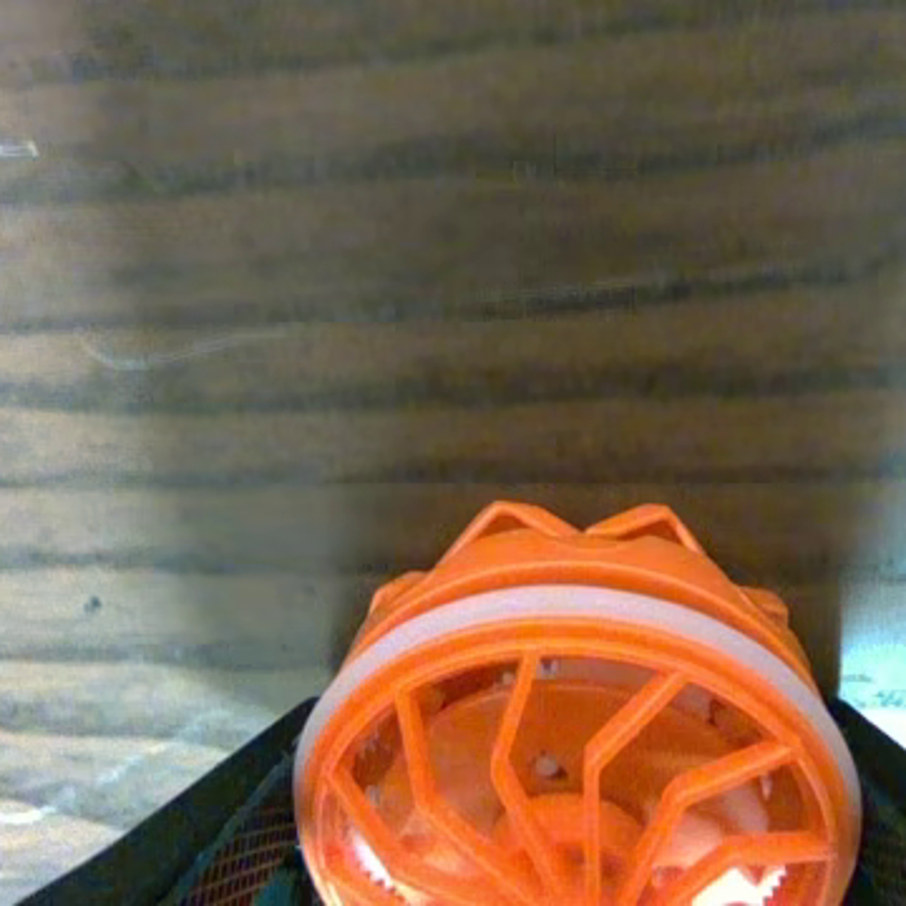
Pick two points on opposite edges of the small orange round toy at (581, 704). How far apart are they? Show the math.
Physical size ≈ 4.4 cm
Edge pixels: (318, 704), (821, 704)
Size in the image = 821 - 318 = 503 px
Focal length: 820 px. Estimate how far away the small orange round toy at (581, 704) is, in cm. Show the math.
Distance = focal length · physical size / size in the image = 820 · 4.4 / 503 = 7.2 cm
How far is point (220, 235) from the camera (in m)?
0.078
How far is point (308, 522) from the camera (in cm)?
9.0
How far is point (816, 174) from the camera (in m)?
0.073
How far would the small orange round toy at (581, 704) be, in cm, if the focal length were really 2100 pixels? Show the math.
Distance = focal length · physical size / size in the image = 2100 · 4.4 / 503 = 18.4 cm
